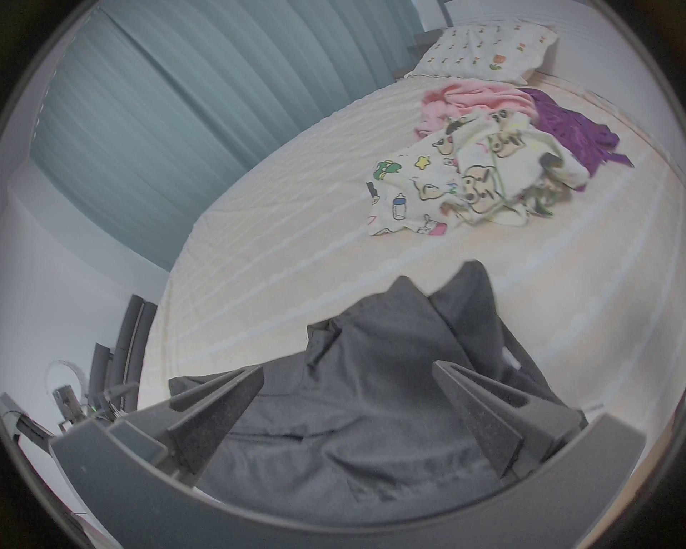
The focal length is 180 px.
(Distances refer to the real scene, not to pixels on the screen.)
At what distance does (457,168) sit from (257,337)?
1.159 feet

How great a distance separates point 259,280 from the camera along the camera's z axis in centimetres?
32.5

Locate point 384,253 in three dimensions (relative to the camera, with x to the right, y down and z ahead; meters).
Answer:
(0.051, -0.027, 0.225)

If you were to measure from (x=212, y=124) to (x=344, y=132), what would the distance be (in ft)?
3.759

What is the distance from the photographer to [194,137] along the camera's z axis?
3.010ft

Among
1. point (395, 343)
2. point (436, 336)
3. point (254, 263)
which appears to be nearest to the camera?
point (436, 336)

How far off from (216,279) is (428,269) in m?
0.490

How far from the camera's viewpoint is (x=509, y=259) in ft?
0.488

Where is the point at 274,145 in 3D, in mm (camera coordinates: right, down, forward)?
(-504, -949, 1145)

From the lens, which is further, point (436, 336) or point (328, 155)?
point (328, 155)

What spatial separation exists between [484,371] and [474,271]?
0.082 metres

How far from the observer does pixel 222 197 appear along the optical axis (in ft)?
3.211

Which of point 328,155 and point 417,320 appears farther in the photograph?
point 328,155

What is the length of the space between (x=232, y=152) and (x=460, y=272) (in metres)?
1.614

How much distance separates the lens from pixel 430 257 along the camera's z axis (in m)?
0.193

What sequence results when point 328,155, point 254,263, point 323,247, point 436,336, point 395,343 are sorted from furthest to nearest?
point 328,155 → point 254,263 → point 323,247 → point 395,343 → point 436,336

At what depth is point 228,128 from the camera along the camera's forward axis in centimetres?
95.9

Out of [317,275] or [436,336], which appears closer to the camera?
[436,336]

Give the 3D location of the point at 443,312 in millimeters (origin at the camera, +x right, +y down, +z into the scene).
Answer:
(86, 32, 146)

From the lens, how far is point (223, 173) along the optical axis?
1.205 m

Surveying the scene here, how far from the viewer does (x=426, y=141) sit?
21.0 centimetres

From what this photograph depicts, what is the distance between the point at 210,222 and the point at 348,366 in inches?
39.06

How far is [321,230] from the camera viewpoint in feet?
1.008
